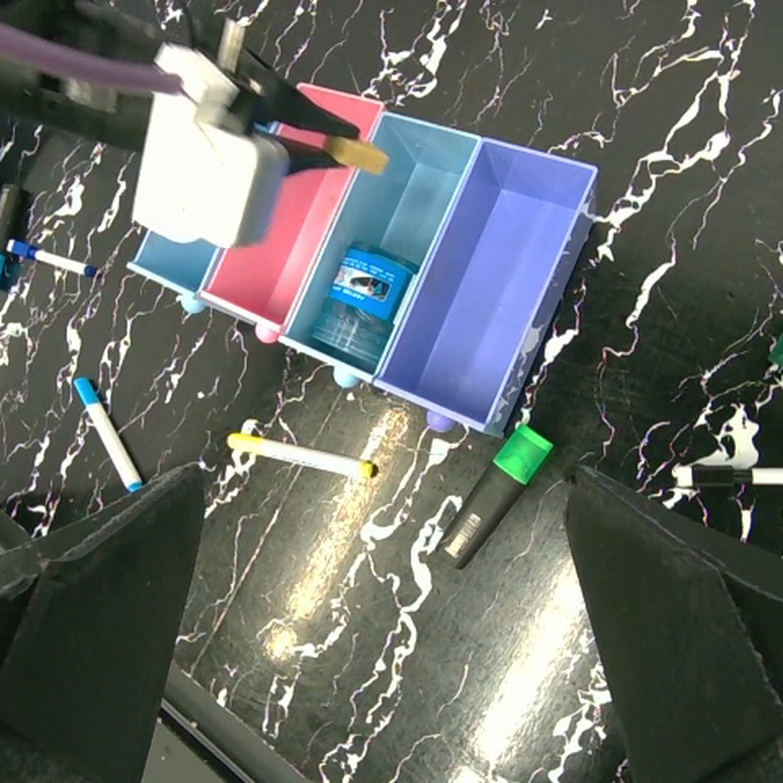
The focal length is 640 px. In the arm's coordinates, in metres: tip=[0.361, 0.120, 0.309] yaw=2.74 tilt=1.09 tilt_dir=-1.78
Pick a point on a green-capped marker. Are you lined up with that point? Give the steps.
Green-capped marker: at (499, 490)
Going straight down, the gripper lands at: (537, 504)
Gap right in the image: about -0.023 m
Gap up in the image: about 0.010 m
Image right, in the arm's axes = (cos(yaw), sin(yaw)) = (cos(2.74), sin(2.74)) = (-0.920, 0.391)
Image up, in the arm's axes = (-sin(yaw), cos(yaw)) = (-0.391, -0.920)
Move = gap right * image right + gap up * image up = -0.023 * (-0.920, 0.391) + 0.010 * (-0.391, -0.920) = (0.017, -0.018) m
New position = tip + move = (0.361, 0.120) + (0.017, -0.018) = (0.378, 0.102) m
Length of the move = sqrt(0.017^2 + (-0.018)^2) = 0.025 m
Lined up (within 0.02 m)? 0.025 >= 0.02, so no
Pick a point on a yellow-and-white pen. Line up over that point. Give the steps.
Yellow-and-white pen: at (302, 454)
Going straight down, the gripper lands at: (537, 504)
Gap right in the image: about -0.173 m
Gap up in the image: about 0.041 m
Image right, in the arm's axes = (cos(yaw), sin(yaw)) = (cos(2.74), sin(2.74)) = (-0.920, 0.391)
Image up, in the arm's axes = (-sin(yaw), cos(yaw)) = (-0.391, -0.920)
Move = gap right * image right + gap up * image up = -0.173 * (-0.920, 0.391) + 0.041 * (-0.391, -0.920) = (0.143, -0.105) m
New position = tip + move = (0.361, 0.120) + (0.143, -0.105) = (0.504, 0.015) m
Length of the move = sqrt(0.143^2 + (-0.105)^2) = 0.177 m
Lined up already (within 0.02 m)? 0.177 >= 0.02, so no
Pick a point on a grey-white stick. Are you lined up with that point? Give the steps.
Grey-white stick: at (780, 477)
Going straight down, the gripper lands at: (537, 504)
Gap right in the image: about 0.142 m
Gap up in the image: about 0.013 m
Image right, in the arm's axes = (cos(yaw), sin(yaw)) = (cos(2.74), sin(2.74)) = (-0.920, 0.391)
Image up, in the arm's axes = (-sin(yaw), cos(yaw)) = (-0.391, -0.920)
Move = gap right * image right + gap up * image up = 0.142 * (-0.920, 0.391) + 0.013 * (-0.391, -0.920) = (-0.136, 0.044) m
New position = tip + move = (0.361, 0.120) + (-0.136, 0.044) = (0.225, 0.164) m
Length of the move = sqrt((-0.136)^2 + 0.044^2) = 0.143 m
Lined up (within 0.02 m)? 0.143 >= 0.02, so no
